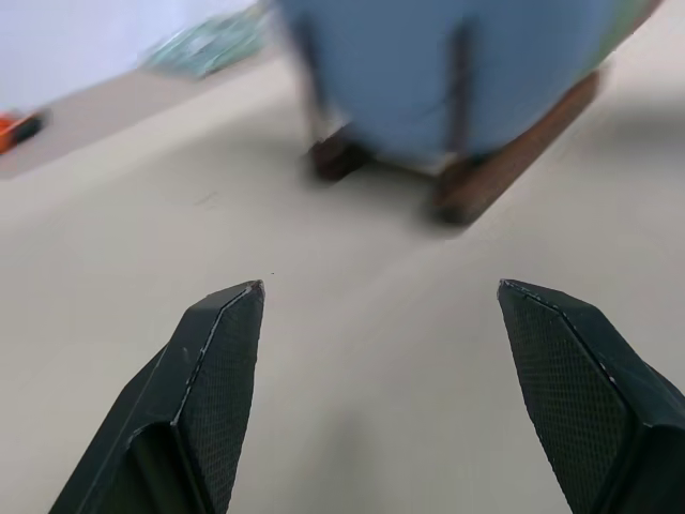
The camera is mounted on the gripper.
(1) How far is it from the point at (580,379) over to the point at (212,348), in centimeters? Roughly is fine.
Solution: 6 centimeters
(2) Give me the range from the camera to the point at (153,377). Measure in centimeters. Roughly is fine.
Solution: 6 centimeters
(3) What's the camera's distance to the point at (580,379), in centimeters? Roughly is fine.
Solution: 7 centimeters
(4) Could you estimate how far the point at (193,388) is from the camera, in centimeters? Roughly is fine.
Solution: 6 centimeters
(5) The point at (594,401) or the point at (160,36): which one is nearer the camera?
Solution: the point at (594,401)
